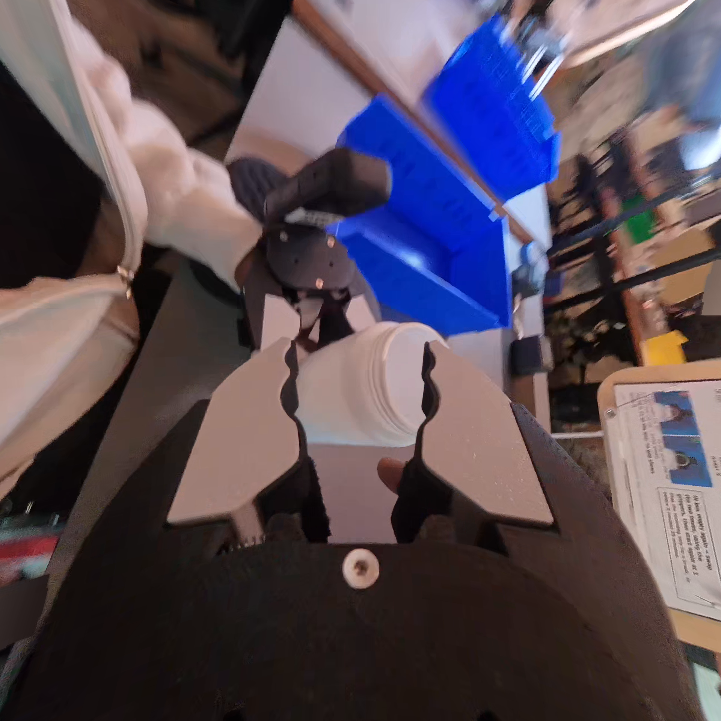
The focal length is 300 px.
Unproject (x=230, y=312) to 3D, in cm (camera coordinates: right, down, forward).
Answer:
(-13.2, -4.8, 30.5)

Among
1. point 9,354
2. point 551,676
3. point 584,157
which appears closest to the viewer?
point 551,676

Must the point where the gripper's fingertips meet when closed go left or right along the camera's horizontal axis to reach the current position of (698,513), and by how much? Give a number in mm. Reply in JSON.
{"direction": "right", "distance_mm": 421}

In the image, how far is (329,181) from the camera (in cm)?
16.5

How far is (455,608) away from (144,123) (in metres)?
0.340

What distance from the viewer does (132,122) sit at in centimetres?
22.6

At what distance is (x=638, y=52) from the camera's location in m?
1.706

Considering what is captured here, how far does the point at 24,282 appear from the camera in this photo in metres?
0.154

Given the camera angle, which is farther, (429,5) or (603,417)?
(429,5)

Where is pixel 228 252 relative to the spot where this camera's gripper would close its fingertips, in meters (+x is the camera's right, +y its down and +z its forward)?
(-0.104, -0.078, 0.097)

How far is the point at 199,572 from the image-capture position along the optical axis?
0.162ft

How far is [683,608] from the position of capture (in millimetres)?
362

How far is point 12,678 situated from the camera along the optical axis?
18.2 cm

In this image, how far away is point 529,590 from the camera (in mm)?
48

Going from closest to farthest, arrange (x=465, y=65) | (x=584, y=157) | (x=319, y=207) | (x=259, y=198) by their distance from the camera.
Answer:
(x=319, y=207) → (x=259, y=198) → (x=465, y=65) → (x=584, y=157)

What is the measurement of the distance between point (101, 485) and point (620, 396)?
25.11 inches

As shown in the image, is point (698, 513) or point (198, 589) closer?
point (198, 589)

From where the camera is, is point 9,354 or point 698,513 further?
point 698,513

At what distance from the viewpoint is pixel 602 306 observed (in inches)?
66.74

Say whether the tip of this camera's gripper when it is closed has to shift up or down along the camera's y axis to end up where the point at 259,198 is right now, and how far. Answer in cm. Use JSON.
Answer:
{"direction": "up", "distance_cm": 16.8}

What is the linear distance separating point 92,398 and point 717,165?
101.0 cm

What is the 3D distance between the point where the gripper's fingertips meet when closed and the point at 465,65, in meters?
0.658

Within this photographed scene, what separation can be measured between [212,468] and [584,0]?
1304mm

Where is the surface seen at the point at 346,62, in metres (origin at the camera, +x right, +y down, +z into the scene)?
(-0.022, -0.486, 0.493)

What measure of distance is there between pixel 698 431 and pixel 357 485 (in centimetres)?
45.6

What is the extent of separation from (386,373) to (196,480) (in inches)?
3.58

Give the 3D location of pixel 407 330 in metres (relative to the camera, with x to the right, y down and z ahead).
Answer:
(0.024, -0.016, 0.156)
